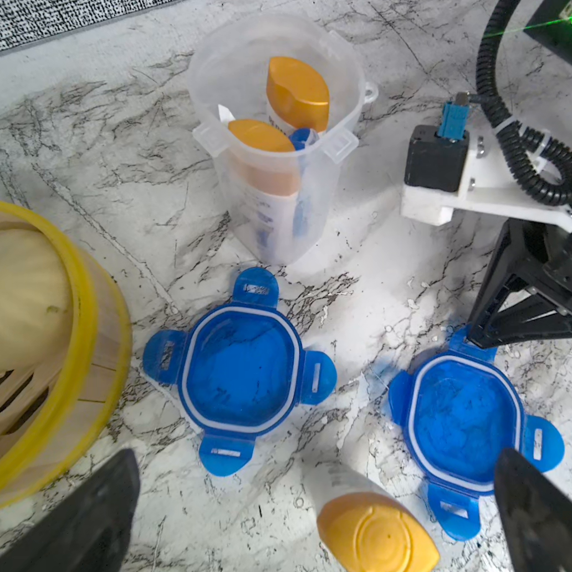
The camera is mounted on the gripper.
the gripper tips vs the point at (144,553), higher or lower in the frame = higher
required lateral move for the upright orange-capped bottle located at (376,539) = right
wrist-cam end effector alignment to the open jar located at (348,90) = 0.8 in to the right and 2.9 in up
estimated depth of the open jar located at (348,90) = 7.2 in
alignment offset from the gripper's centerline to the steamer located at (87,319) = 4.7 in to the left and 1.2 in down
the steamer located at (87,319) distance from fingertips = 6.3 in
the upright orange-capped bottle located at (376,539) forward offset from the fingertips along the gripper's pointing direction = 0.4 in
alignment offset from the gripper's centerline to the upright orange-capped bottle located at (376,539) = 0.9 in to the right and 2.0 in down
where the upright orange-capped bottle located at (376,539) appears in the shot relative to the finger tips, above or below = below
